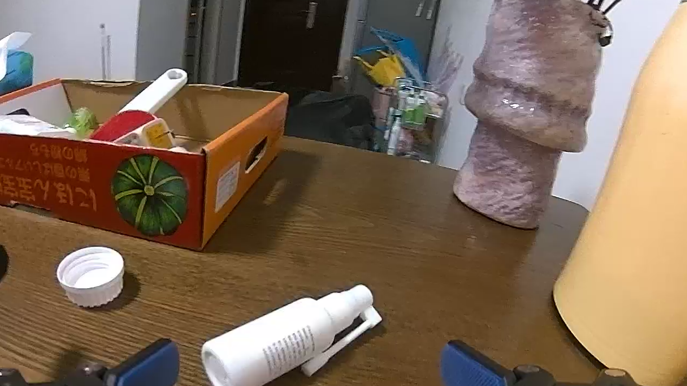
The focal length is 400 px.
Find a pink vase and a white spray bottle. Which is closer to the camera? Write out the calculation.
Pink vase: pixel (532, 118), depth ≈ 30.7 cm
White spray bottle: pixel (289, 339), depth ≈ 17.4 cm
Compare the depths: 17.4 < 30.7
Closer to the camera: white spray bottle
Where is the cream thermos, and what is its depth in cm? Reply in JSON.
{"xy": [657, 204], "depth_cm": 17.1}
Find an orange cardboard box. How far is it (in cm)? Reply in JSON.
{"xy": [67, 188], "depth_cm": 25.3}
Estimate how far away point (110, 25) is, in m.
2.203
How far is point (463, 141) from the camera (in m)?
1.471
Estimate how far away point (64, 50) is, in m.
2.281
